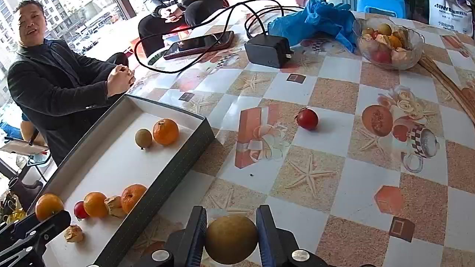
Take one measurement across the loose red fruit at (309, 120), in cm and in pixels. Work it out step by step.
Physical size: about 2.6 cm
Edge pixels: (297, 114), (318, 124)
Size in pixels = sqrt((318 - 297)^2 + (124 - 114)^2) = 23 px
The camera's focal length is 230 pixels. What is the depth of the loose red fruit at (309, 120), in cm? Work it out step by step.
Distance = focal length * physical size / size in pixels = 230 * 2.6 / 23 = 26.0 cm
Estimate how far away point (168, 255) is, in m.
0.07
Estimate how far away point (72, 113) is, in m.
0.79
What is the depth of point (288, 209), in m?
0.20
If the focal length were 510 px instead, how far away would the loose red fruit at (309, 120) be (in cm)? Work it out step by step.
Distance = focal length * physical size / size in pixels = 510 * 2.6 / 23 = 57.7 cm
